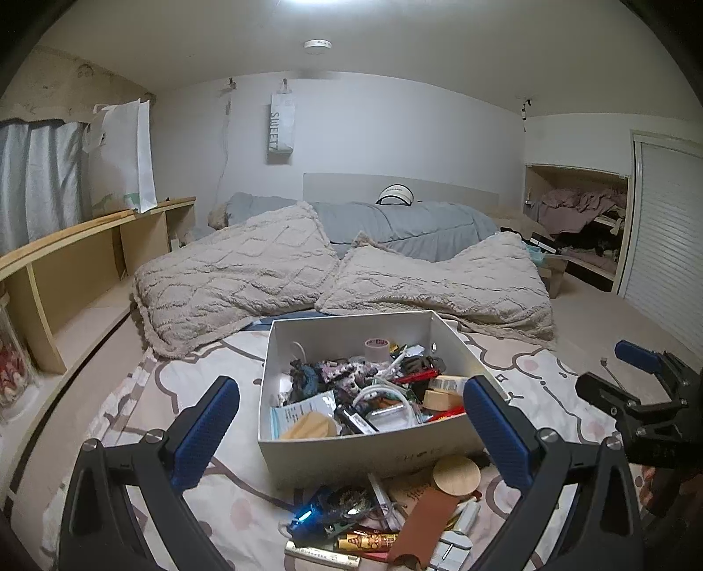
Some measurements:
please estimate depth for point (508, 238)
Approx. 79.0 cm
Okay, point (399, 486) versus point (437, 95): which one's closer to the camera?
Point (399, 486)
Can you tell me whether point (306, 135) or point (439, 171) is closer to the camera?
Point (306, 135)
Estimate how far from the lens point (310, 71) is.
Approx. 96.0 cm
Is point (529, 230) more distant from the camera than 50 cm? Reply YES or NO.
YES
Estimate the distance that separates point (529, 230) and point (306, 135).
Approx. 124.7 cm
